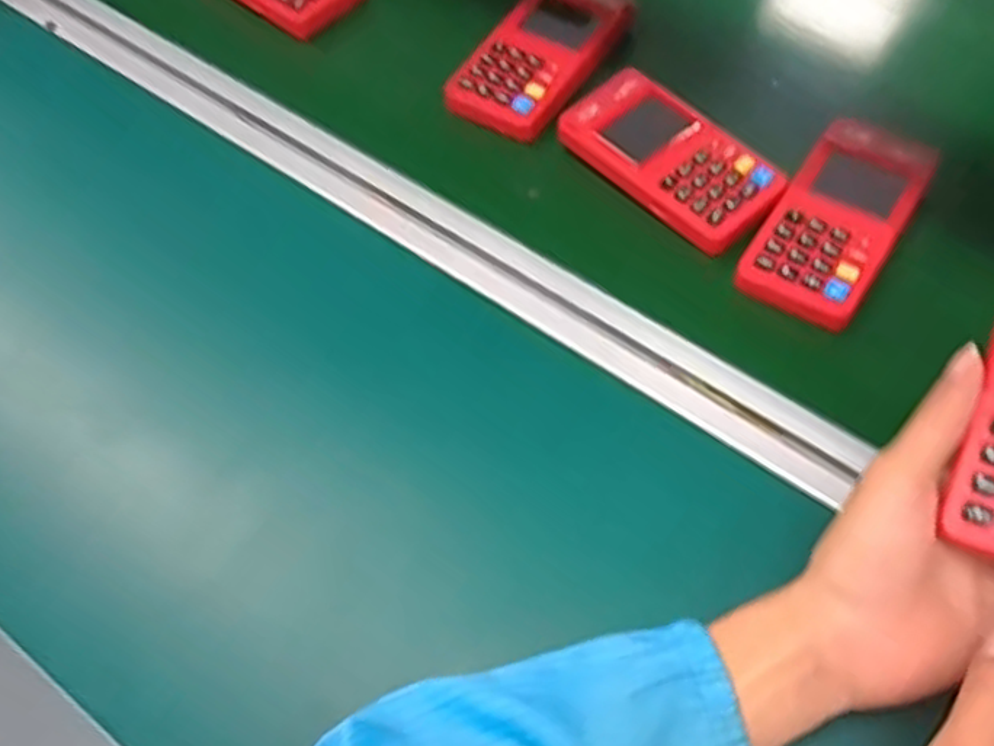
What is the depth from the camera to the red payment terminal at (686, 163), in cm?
55.3
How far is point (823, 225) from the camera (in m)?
0.513
